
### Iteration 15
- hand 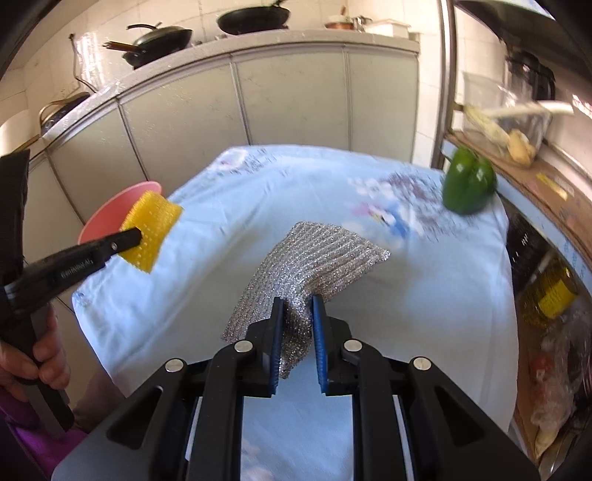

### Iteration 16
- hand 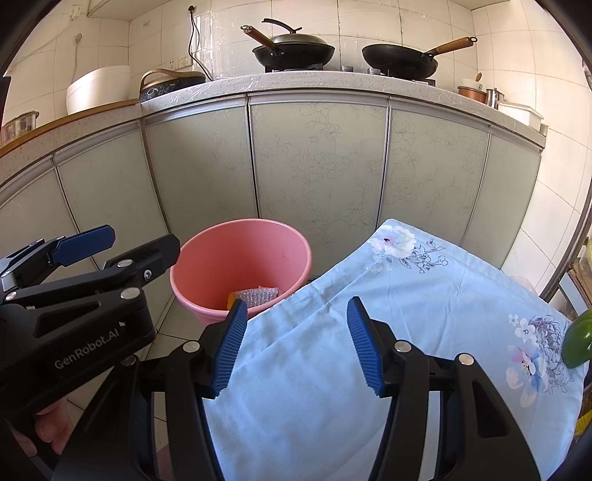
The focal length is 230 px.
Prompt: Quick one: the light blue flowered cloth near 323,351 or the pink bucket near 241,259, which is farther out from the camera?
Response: the pink bucket

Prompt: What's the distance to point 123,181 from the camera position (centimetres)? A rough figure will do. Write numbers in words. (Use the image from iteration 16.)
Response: fifty-three centimetres

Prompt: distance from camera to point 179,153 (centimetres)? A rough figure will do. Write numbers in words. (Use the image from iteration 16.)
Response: sixty-three centimetres

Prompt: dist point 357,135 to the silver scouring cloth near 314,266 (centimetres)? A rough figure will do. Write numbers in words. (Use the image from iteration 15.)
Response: eighty-seven centimetres

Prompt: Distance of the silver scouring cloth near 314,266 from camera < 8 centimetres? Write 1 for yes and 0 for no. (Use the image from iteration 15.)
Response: 0

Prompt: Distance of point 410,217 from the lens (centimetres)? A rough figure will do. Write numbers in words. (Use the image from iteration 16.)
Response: seventy-one centimetres

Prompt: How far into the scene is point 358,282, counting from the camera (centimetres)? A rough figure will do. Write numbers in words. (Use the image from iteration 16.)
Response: thirty centimetres

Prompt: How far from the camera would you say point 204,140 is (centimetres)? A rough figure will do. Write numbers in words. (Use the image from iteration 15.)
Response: sixty-seven centimetres

